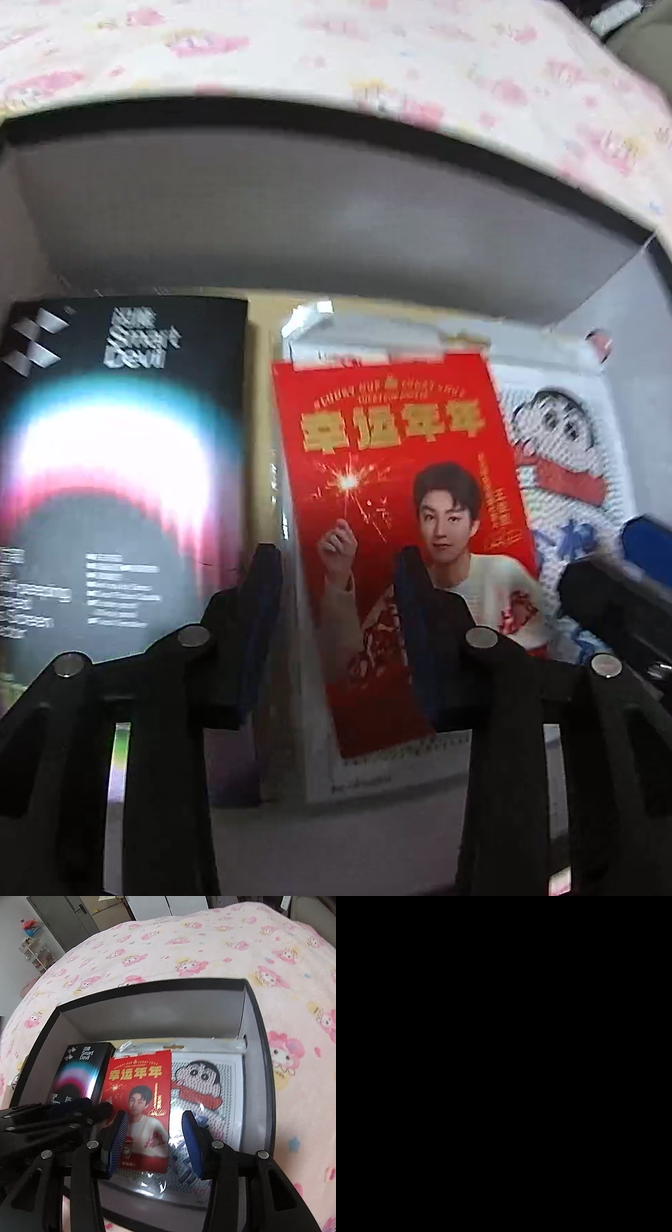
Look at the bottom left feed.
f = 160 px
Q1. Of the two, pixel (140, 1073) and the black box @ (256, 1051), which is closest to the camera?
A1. The black box @ (256, 1051).

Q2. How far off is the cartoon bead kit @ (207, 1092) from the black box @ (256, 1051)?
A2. Roughly 66 millimetres in a straight line.

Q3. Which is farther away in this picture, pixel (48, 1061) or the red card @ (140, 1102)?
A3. Pixel (48, 1061) is further away.

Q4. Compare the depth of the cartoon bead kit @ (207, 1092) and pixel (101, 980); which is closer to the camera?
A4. The cartoon bead kit @ (207, 1092) is in front.

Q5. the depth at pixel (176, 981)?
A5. I'd estimate 167 millimetres.

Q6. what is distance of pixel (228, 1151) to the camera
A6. Pixel (228, 1151) sits about 69 millimetres away.

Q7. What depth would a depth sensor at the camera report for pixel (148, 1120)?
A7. It's 160 millimetres away.

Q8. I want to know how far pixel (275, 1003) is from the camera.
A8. 226 millimetres.

